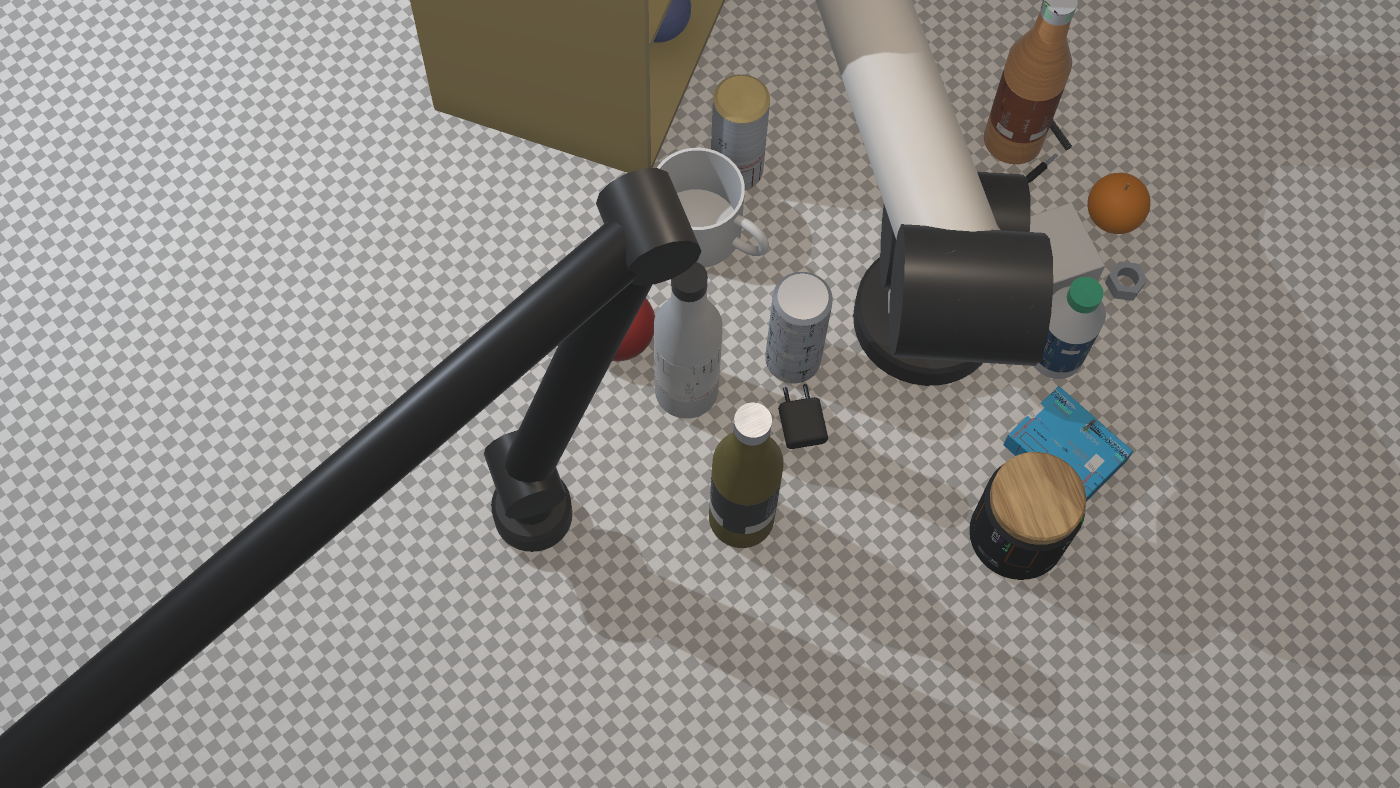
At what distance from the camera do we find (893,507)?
63.03 inches

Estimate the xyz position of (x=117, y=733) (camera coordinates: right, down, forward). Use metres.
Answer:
(-0.502, 0.293, 1.506)

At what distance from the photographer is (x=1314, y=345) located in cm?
167.4

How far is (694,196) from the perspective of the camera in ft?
5.65

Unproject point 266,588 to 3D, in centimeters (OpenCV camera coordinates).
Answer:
(-27.6, 12.4, 111.4)

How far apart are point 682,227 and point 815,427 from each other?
492mm

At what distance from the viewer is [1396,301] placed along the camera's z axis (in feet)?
5.56

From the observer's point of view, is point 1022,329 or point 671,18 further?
point 671,18

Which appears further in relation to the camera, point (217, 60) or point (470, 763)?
point (217, 60)

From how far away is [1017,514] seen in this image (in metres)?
1.49

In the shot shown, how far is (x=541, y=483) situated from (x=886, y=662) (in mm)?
348

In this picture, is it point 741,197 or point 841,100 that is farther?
point 841,100

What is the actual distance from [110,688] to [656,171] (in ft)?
1.58

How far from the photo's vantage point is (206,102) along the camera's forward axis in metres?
1.76

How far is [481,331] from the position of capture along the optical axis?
1.15 metres

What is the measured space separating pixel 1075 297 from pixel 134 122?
0.94 metres

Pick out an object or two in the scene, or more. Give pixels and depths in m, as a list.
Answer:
- plug (802, 421): 1.613 m

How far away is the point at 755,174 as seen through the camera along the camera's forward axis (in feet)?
5.60
